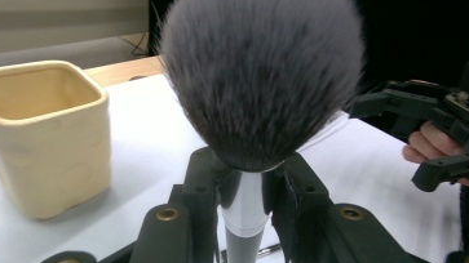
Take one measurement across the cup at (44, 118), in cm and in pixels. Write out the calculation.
Actual size ≈ 12.6 cm
Endpoints: (24, 65), (76, 203)
Apparent size = sqrt((76 - 24)^2 + (203 - 65)^2) = 147 px
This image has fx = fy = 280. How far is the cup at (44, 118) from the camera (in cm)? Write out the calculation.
Distance from the camera = focal length * actual size / apparent size = 280 * 12.6 / 147 = 24.0 cm
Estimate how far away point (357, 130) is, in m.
0.495
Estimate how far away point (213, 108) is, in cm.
6.3
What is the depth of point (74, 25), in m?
1.433
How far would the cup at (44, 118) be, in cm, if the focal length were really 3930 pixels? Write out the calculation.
Distance from the camera = focal length * actual size / apparent size = 3930 * 12.6 / 147 = 336.9 cm
